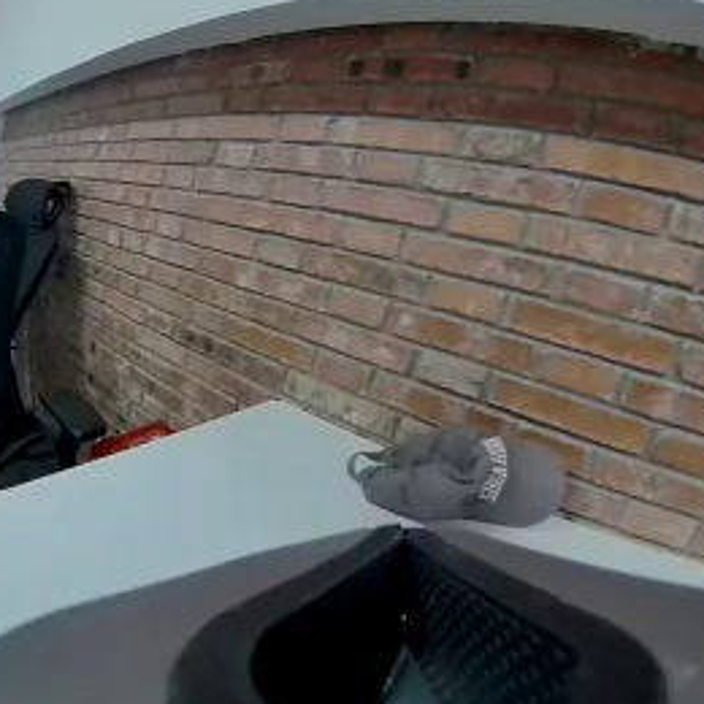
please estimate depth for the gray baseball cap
19.1 inches
